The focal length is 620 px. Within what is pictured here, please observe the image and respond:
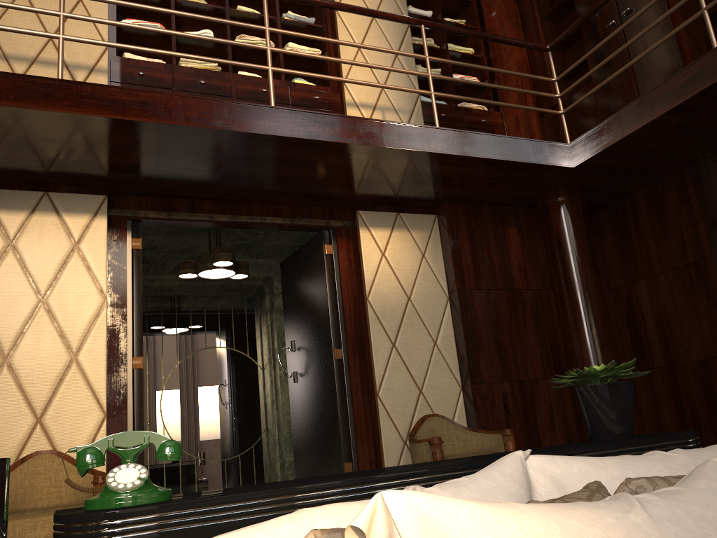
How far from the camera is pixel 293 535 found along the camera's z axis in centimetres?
89

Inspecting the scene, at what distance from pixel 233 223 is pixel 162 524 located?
2856 mm

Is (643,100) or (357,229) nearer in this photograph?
(643,100)

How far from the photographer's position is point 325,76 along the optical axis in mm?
3327

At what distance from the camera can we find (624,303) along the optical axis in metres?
4.46

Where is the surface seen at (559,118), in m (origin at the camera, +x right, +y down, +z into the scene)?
(1.56, -1.17, 4.84)

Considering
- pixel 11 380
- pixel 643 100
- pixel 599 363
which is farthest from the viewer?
pixel 599 363

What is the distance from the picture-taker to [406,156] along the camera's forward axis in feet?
11.3

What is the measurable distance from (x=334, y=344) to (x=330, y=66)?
197 centimetres

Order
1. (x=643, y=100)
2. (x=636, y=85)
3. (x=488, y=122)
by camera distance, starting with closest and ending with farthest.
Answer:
(x=643, y=100)
(x=636, y=85)
(x=488, y=122)

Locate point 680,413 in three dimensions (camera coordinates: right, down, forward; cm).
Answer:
(209, 94, 403)

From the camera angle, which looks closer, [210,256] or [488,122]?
[210,256]

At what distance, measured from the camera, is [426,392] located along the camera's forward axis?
12.6 ft

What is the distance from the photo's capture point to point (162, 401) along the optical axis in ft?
16.5

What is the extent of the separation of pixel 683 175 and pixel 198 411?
13.2 feet

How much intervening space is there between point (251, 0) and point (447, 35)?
165cm

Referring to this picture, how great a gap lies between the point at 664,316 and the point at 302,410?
2.52m

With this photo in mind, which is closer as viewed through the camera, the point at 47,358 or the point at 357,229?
the point at 47,358

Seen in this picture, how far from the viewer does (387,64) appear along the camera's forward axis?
4.44 metres

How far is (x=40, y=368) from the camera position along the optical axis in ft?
9.91

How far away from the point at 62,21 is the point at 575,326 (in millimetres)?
3316

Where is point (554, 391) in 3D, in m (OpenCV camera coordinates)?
(1.29, 0.81, 4.10)

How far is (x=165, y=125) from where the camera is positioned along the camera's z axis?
9.37 ft
